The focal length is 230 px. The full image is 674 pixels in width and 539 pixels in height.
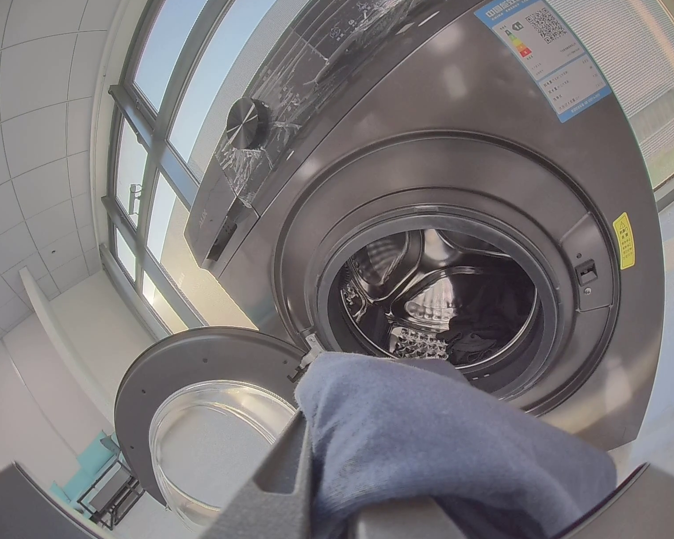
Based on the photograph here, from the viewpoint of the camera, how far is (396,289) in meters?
0.608

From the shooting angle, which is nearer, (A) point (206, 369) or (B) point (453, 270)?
(A) point (206, 369)

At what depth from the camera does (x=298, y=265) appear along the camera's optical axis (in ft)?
1.038

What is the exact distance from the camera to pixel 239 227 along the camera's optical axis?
31.3 cm

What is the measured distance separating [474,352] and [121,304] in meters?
4.374

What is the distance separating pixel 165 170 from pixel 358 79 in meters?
1.708

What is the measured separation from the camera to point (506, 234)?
0.184 m

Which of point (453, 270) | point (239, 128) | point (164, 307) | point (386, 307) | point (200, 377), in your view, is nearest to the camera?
point (239, 128)

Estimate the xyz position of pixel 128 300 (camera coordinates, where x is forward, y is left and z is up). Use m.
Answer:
(2.745, 3.263, -0.432)

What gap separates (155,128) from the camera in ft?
4.156

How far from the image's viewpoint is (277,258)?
321 millimetres

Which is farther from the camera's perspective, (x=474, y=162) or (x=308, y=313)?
(x=308, y=313)

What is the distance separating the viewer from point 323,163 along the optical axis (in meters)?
0.223

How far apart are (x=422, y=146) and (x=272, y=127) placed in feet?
0.494

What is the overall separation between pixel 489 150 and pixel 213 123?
1.500 meters

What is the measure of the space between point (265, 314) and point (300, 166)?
0.272m

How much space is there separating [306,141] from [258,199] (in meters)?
0.099

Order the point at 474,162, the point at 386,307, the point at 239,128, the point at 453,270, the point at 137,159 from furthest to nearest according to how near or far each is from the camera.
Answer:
the point at 137,159, the point at 386,307, the point at 453,270, the point at 239,128, the point at 474,162

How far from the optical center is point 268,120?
0.701 ft

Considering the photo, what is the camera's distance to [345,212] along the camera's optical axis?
25.1 cm

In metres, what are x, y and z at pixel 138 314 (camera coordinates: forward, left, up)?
(2.793, 3.098, -0.665)

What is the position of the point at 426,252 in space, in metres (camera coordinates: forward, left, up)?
(0.511, -0.205, 0.040)

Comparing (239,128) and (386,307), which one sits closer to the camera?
(239,128)
